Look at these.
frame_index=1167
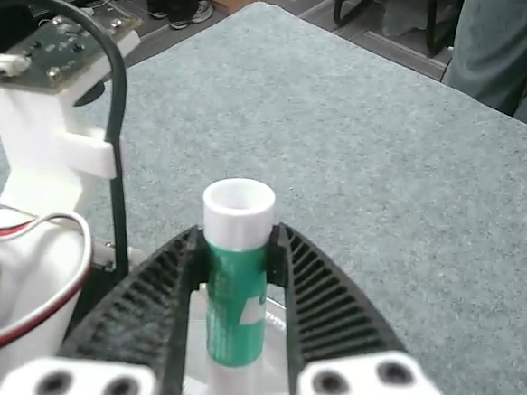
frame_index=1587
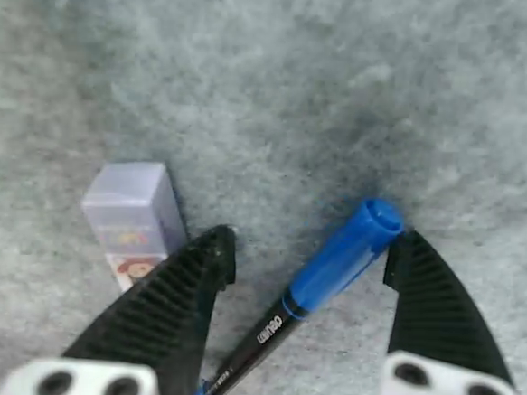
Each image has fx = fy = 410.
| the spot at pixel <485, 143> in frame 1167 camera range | 42.9 cm |
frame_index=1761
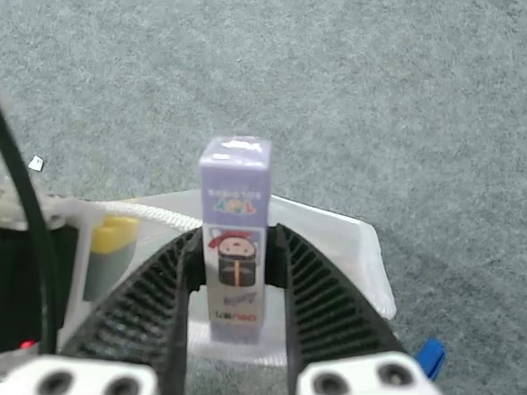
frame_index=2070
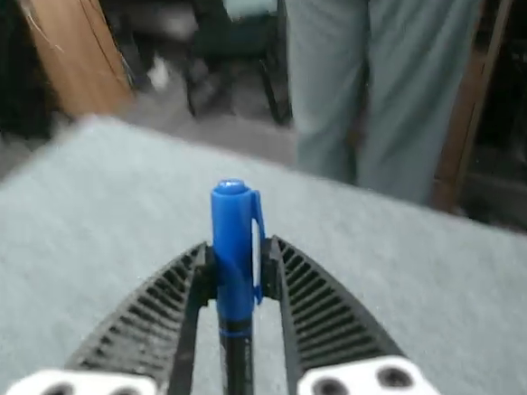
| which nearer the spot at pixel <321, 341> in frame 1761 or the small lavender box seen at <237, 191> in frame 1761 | the spot at pixel <321, 341> in frame 1761 |
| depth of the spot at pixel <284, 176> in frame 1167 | 43.3 cm |
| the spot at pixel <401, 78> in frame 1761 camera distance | 34.3 cm |
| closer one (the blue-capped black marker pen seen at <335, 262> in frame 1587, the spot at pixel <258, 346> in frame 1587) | the blue-capped black marker pen seen at <335, 262> in frame 1587 |
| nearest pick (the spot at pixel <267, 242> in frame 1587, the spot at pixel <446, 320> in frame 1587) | the spot at pixel <446, 320> in frame 1587 |
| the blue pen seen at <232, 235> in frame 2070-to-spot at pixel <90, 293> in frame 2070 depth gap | 30.8 cm |
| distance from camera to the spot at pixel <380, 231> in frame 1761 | 31.0 cm |
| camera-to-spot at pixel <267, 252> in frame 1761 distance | 13.1 cm |
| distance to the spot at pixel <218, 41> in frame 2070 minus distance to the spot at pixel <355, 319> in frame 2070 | 136.9 cm |
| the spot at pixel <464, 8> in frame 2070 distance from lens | 63.6 cm |
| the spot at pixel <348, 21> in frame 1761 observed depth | 36.6 cm |
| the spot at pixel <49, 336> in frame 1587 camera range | 15.3 cm |
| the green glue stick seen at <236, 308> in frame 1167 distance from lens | 13.3 cm |
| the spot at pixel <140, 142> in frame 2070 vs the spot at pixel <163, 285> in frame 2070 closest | the spot at pixel <163, 285> in frame 2070 |
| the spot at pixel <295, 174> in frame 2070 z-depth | 53.2 cm |
